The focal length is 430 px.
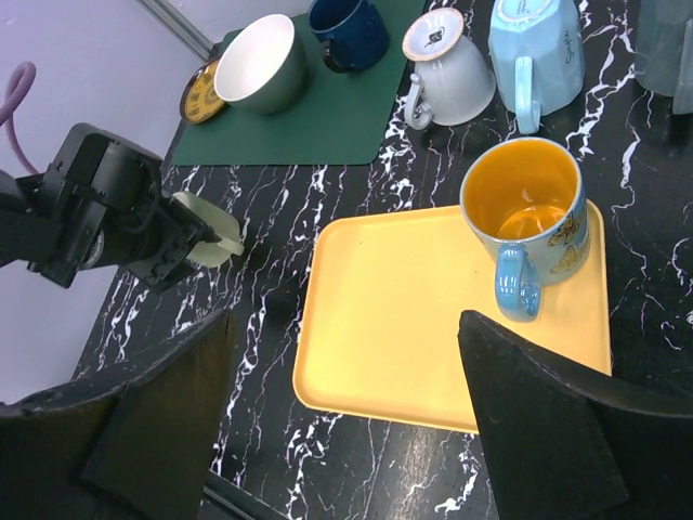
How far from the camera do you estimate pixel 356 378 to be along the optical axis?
0.444 m

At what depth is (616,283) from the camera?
0.356 m

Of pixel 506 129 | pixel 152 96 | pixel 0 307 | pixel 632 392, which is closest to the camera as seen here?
pixel 632 392

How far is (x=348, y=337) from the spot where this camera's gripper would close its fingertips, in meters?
0.323

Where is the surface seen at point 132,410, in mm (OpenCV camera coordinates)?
(-41, 28, 80)

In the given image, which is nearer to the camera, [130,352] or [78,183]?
[78,183]

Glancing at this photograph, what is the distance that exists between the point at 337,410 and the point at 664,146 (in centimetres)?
39.4

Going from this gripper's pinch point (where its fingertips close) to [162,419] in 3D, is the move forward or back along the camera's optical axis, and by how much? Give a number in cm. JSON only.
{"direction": "back", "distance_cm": 5.7}

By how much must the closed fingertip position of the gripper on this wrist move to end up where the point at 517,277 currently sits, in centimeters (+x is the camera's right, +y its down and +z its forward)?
(11.8, -1.0, 14.8)

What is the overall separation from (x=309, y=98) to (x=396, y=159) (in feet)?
0.697

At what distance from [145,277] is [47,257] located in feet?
0.451

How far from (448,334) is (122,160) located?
328 mm

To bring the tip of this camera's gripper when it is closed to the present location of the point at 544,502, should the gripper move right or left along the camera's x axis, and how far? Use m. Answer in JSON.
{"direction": "right", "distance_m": 0.040}

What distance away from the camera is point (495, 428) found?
0.111m

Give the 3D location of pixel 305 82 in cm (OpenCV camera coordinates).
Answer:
(-6.9, -28.0, 65.0)

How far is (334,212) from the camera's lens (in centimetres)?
54.2

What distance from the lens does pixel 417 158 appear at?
505 mm

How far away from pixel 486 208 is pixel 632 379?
0.177m

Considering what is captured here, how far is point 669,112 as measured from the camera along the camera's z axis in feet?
1.250

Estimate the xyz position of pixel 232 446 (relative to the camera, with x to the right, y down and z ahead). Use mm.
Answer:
(-141, 216, 500)

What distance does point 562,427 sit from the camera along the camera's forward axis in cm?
7.6

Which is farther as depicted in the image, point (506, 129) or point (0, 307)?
point (0, 307)

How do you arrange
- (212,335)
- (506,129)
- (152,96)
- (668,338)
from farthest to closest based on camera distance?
(152,96) > (506,129) > (668,338) > (212,335)

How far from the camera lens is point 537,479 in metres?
0.086

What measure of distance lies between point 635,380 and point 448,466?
0.551ft

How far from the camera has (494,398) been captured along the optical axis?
0.112 m

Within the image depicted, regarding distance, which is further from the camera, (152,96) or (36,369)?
(152,96)
